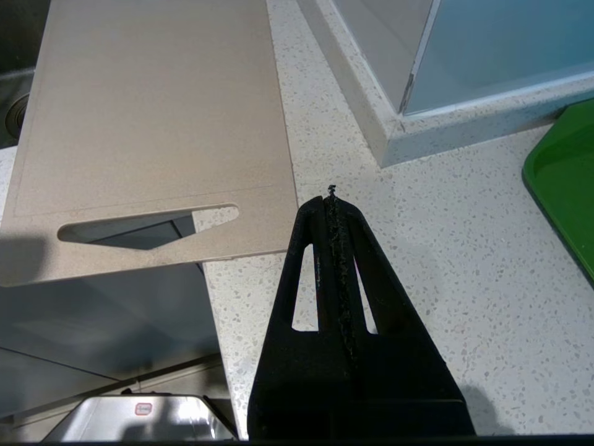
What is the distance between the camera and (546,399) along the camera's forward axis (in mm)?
273

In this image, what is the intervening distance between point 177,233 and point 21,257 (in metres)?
0.129

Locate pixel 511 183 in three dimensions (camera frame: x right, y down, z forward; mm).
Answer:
(189, -35, 353)

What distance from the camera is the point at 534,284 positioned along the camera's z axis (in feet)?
1.021

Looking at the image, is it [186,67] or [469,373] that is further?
[186,67]

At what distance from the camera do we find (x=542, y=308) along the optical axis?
30.3cm

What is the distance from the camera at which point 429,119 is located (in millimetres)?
328

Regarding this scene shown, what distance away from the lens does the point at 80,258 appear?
0.323 m

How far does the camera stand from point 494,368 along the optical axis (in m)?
0.283

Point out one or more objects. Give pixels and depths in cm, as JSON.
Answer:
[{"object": "bench", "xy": [449, 279], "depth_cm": 31.3}]

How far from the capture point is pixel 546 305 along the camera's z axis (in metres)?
0.304

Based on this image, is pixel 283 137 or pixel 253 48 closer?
pixel 283 137

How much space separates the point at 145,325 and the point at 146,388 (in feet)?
2.066

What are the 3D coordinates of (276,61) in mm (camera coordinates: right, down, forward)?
(-22, -168, 415)

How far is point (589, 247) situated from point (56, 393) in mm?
1132

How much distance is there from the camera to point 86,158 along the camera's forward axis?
14.42 inches

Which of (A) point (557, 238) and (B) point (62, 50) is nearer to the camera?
(A) point (557, 238)

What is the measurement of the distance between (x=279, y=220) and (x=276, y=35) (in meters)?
0.223
